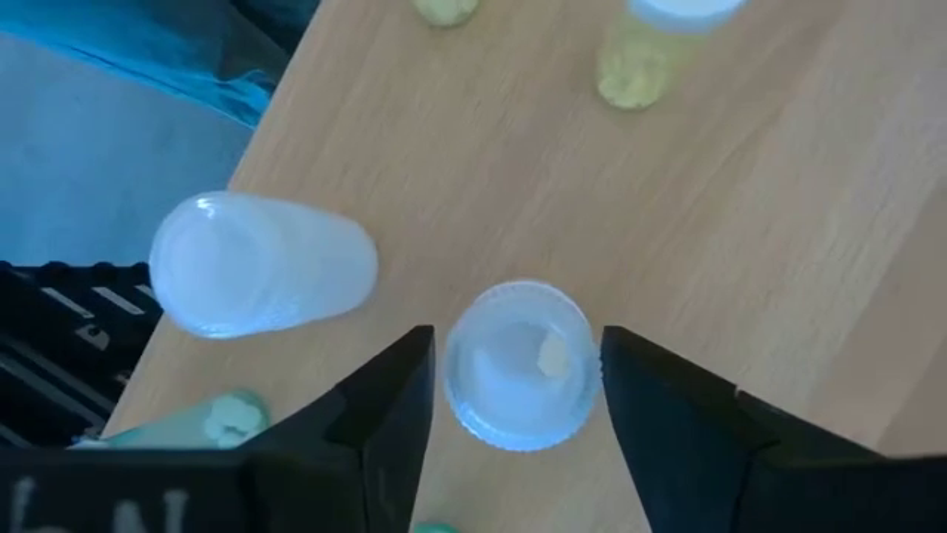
Q1. Report the distance the pale yellow bottle at (648, 59) lies ahead of the fingertips along the gripper's heading. In cm, please.
A1. Still 5.8 cm.

Q2. In the photo, does the pale yellow bottle at (648, 59) appear to the left of the hand? (Y/N)
A2. N

